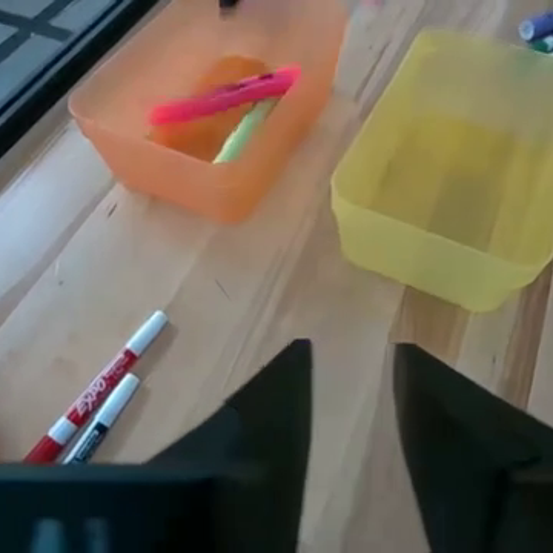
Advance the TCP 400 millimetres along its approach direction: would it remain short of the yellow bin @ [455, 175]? no
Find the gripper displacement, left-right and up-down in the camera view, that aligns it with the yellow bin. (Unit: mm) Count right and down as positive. (92, -3)
